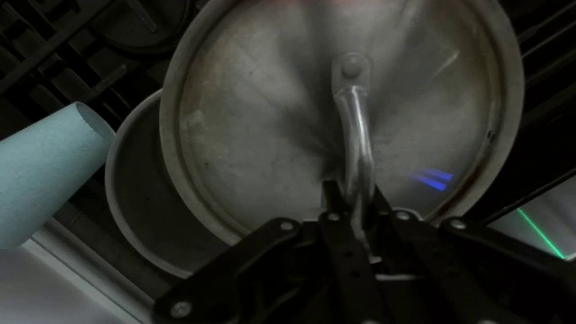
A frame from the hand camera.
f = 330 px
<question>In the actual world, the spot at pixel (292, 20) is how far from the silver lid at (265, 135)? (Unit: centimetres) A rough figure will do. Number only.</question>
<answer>6</answer>
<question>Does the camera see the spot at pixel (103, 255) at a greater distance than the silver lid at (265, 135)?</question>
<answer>Yes</answer>
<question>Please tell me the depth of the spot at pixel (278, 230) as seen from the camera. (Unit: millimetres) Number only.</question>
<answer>117</answer>
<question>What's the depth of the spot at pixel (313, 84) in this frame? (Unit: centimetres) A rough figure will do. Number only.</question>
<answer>16</answer>
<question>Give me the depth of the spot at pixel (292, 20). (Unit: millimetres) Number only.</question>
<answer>150</answer>
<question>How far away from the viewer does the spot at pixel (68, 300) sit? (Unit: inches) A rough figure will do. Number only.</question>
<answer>16</answer>
